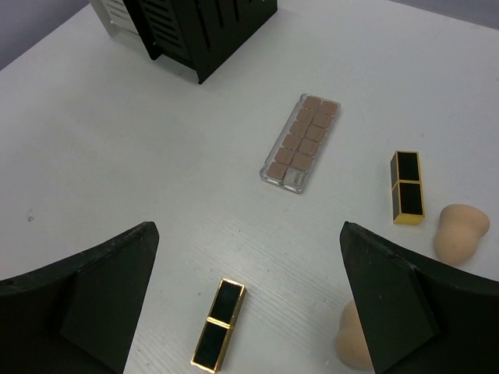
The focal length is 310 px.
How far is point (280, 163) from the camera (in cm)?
34.5
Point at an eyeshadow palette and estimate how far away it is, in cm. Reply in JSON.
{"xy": [295, 152], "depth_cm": 34.7}
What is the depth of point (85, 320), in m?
0.086
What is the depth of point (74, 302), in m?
0.081
